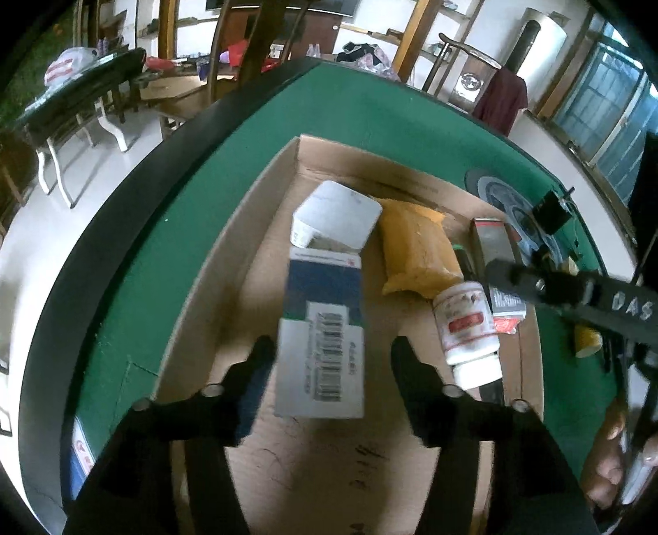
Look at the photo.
Prompt: At a 4.6 cm opening, is the blue-and-white barcoded carton @ (320, 326) too wide for the gripper fingers? Answer yes or no.
Response: No.

Prompt: So if the blue-and-white barcoded carton @ (320, 326) were to go to where the shallow cardboard box @ (302, 476) is, what's that move in the camera's left/right, up/down and forward/back? Report lengths in cm.
Response: 0.9 to the left, then 7.2 down, then 1.2 back

